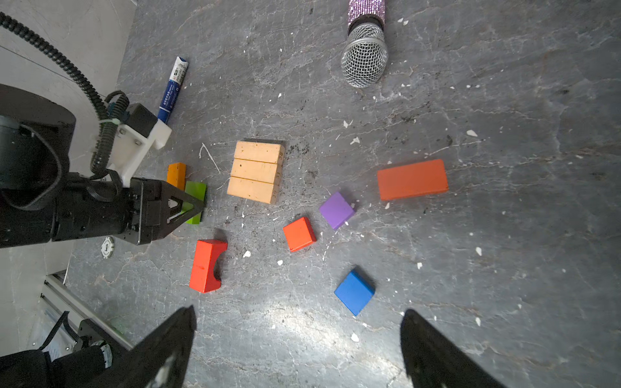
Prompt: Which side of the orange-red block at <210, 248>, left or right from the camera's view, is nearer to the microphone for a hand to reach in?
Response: right

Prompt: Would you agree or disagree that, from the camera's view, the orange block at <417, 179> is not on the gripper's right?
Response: disagree

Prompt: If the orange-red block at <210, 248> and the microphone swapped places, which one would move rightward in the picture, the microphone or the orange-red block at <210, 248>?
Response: the orange-red block

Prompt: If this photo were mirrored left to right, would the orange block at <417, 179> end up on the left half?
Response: yes

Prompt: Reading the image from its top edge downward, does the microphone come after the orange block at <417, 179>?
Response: no

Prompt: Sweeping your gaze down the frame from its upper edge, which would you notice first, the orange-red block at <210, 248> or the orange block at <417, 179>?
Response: the orange block

